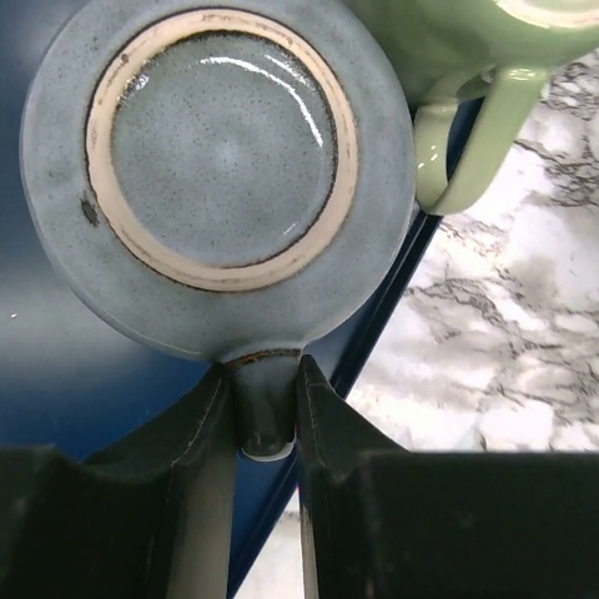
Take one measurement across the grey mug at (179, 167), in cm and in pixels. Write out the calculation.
Physical size ≈ 7.8 cm
Endpoints: (31, 87), (382, 277)
Apparent size = sqrt((382 - 31)^2 + (277 - 87)^2) = 399 px
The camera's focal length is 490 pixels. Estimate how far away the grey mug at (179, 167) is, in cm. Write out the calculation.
Depth = focal length * physical size / apparent size = 490 * 7.8 / 399 = 9.6 cm
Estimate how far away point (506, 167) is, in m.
0.212
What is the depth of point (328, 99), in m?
0.090
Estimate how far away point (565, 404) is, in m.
0.248
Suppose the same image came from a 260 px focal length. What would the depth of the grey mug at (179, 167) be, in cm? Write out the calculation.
Depth = focal length * physical size / apparent size = 260 * 7.8 / 399 = 5.1 cm
